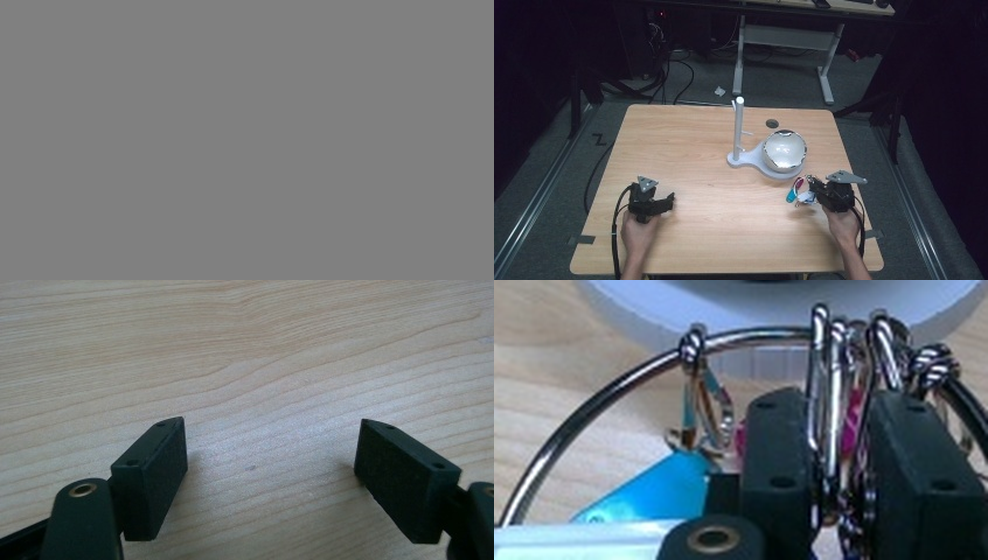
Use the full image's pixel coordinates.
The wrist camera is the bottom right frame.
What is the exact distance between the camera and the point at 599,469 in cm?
18.4

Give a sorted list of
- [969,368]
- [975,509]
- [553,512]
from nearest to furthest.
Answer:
1. [975,509]
2. [553,512]
3. [969,368]

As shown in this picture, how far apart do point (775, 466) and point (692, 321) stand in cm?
11.9

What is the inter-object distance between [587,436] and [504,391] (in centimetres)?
3.3

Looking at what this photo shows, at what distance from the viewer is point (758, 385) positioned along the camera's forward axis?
0.199 metres

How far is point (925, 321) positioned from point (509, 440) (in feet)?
0.432

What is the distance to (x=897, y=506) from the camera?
8.3cm

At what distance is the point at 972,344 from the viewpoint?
0.670ft

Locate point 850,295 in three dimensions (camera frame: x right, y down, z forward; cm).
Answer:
(3.6, -4.0, 20.0)

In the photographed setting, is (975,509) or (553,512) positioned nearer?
(975,509)

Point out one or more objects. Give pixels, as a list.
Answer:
- metal key ring (608, 422)

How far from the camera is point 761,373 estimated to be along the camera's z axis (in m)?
0.196

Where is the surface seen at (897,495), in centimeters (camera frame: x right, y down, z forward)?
(2.1, 1.0, 8.3)

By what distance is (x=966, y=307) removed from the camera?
205 millimetres

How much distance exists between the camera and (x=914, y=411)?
10.0cm

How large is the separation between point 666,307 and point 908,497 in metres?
0.138

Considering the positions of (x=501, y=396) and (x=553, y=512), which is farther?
(x=501, y=396)

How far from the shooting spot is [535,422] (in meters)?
0.194
